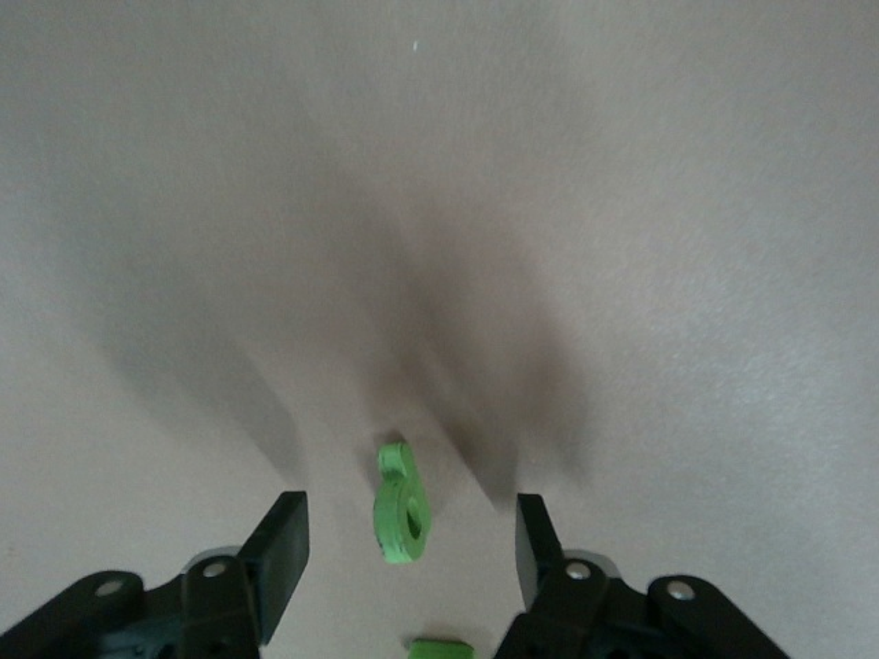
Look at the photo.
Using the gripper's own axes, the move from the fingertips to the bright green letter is 0.001 metres left, 0.014 metres up and 0.009 metres back.
